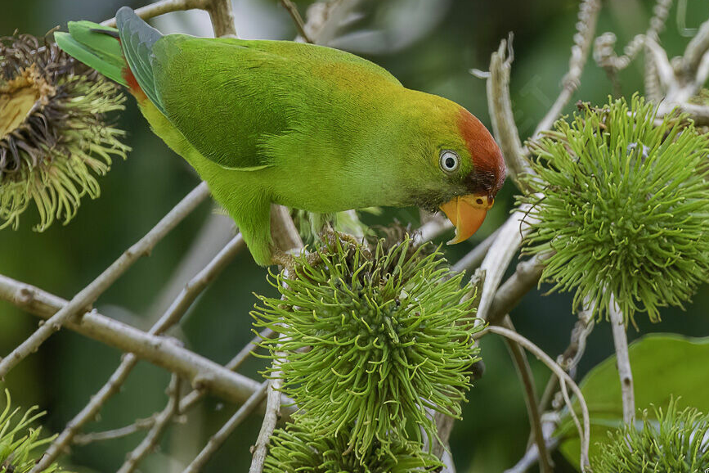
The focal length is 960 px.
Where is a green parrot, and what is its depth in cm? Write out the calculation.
Pixel: (297, 127)
Edges: (56, 40), (497, 187)
Size in the image = sqrt((497 - 56)^2 + (187 - 40)^2) = 465 px
Real size ≈ 13.1 cm
Depth = focal length * real size / size in the image = 960 * 13.1 / 465 = 27.0 cm
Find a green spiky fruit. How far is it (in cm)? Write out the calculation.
Pixel: (372, 340)
Edges: (275, 277), (462, 400)
Size in the image = sqrt((462 - 275)^2 + (400 - 277)^2) = 224 px
Real size ≈ 5.4 cm
Depth = focal length * real size / size in the image = 960 * 5.4 / 224 = 23.1 cm
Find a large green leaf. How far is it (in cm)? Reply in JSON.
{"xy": [702, 391], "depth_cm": 30.4}
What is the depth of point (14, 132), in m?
0.275
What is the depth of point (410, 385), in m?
0.225
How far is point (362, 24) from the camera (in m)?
0.349
